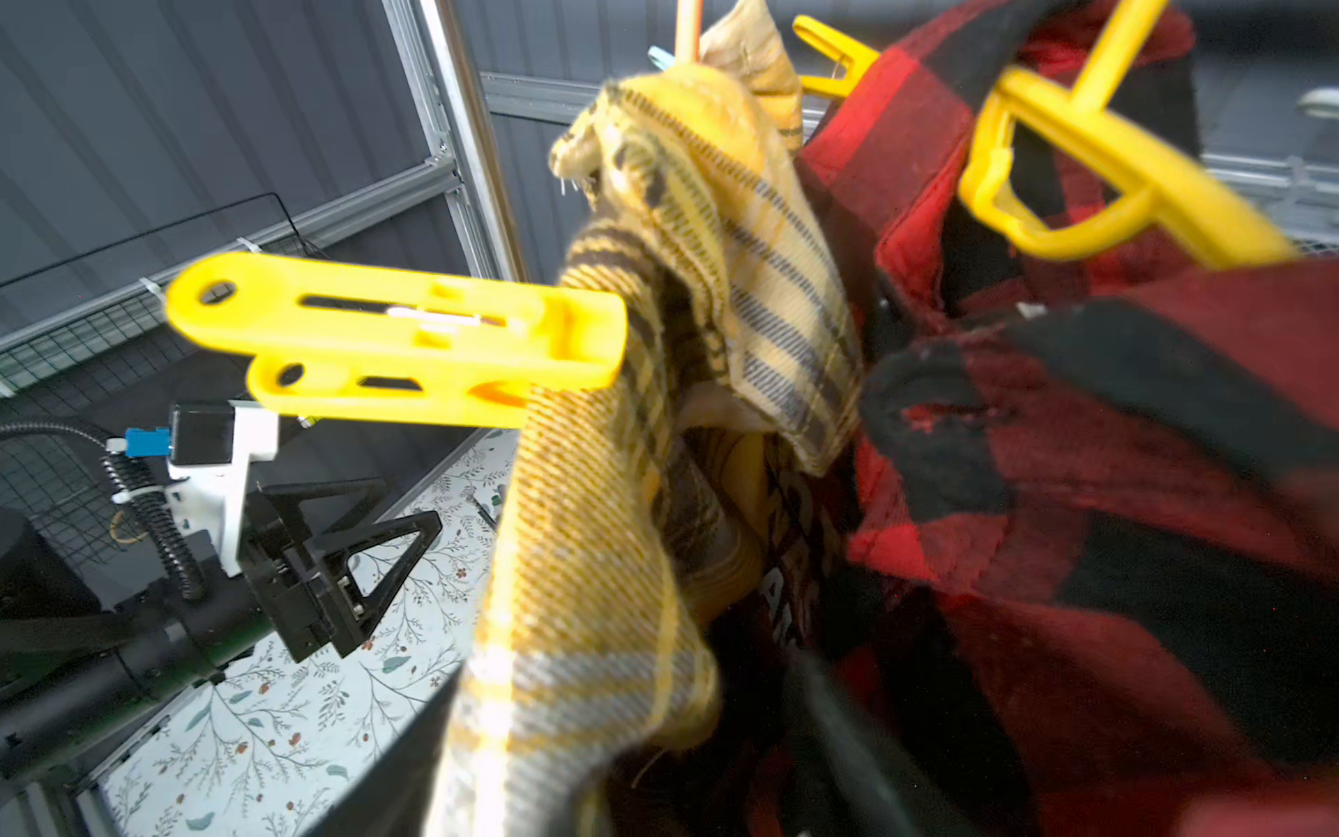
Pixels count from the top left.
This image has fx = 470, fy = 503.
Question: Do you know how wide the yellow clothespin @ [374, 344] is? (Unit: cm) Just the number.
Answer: 2.1

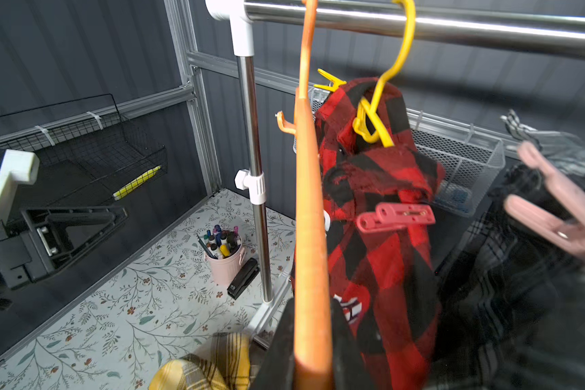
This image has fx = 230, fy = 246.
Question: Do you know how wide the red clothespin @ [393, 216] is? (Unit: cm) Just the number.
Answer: 1.8

